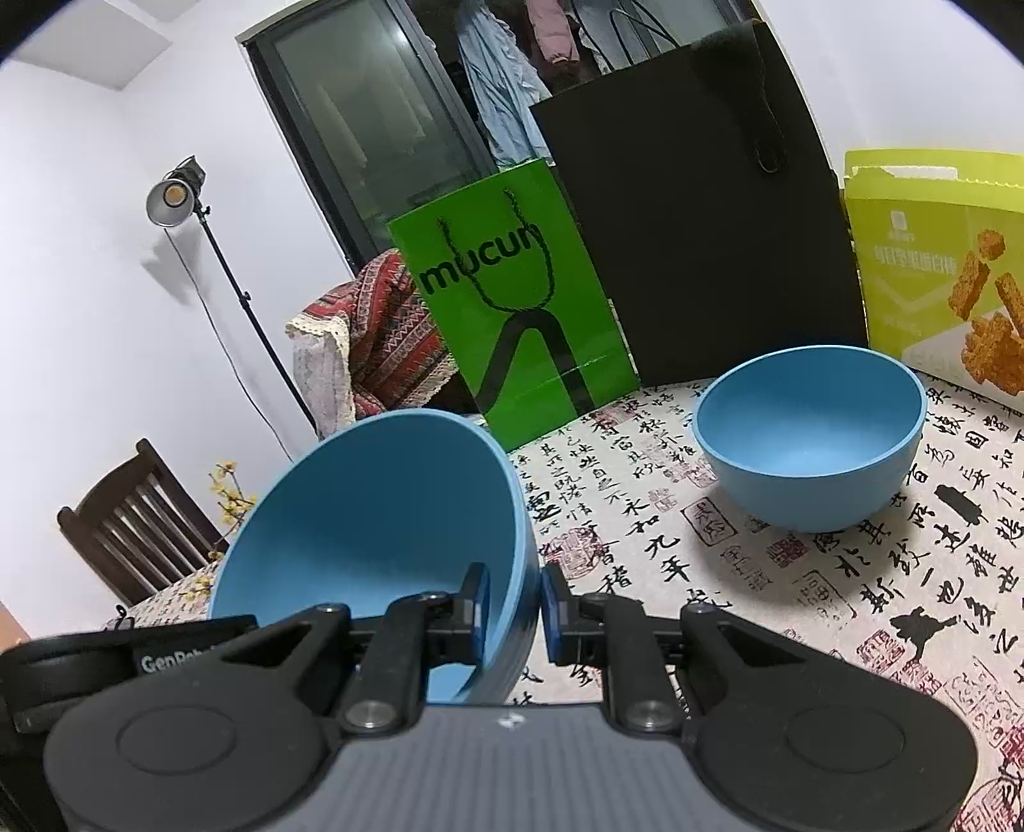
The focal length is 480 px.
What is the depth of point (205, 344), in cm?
151.9
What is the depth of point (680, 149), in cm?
34.1
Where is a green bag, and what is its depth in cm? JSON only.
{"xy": [496, 255], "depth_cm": 43.5}
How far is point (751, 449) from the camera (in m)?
0.305
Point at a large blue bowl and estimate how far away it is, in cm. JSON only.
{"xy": [808, 437], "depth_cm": 29.7}
